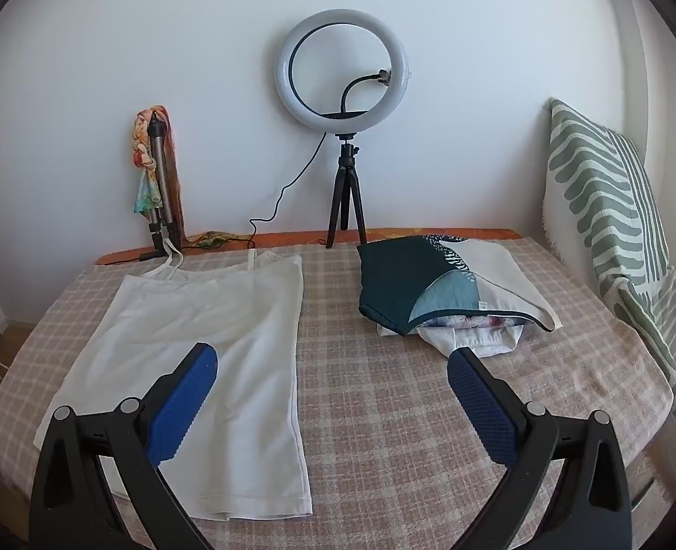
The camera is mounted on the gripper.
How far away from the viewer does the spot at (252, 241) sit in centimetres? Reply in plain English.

The camera is 59.8 cm from the spot at (252, 241).

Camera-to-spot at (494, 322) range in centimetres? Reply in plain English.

31.0 cm.

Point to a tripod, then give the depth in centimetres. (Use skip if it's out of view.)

(346, 162), 49.9 cm

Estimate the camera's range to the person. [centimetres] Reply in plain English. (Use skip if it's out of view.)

skip

